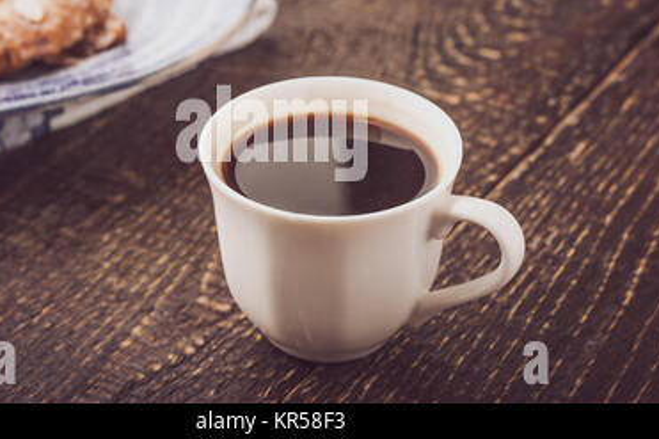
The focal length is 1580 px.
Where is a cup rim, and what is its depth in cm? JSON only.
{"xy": [329, 219], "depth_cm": 45.5}
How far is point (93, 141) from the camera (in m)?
0.615
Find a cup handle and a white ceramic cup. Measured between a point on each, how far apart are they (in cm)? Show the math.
Cup handle: at (489, 279), depth ≈ 48.7 cm
White ceramic cup: at (349, 251), depth ≈ 46.5 cm
Offset in the image plane ≈ 4.6 cm
Depth offset = 48.7 - 46.5 = 2.2 cm
Total distance = sqrt(offset in the image plane^2 + depth offset^2) = sqrt(4.6^2 + 2.2^2) = 5.1 cm
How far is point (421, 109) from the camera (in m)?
0.505
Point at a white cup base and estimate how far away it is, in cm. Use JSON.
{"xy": [327, 356], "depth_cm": 50.2}
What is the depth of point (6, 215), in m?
0.573
